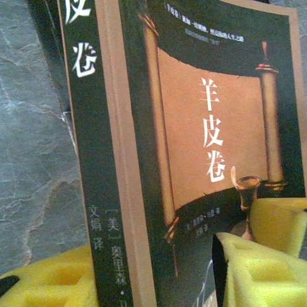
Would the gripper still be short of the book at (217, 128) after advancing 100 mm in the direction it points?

no

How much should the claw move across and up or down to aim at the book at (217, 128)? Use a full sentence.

The in-plane displacement between the gripper axis and the book at (217, 128) amounts to 22 mm right and 29 mm up.

